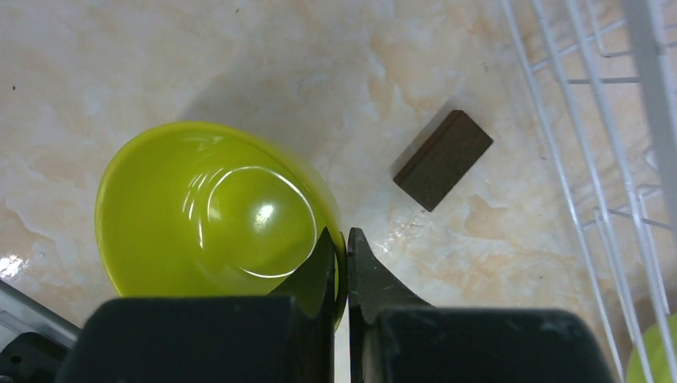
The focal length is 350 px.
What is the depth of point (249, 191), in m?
0.185
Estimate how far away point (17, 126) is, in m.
0.195
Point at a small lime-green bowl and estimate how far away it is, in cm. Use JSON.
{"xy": [217, 207], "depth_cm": 18.3}
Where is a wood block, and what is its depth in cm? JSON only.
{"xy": [452, 149], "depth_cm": 21.1}
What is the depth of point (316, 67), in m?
0.204
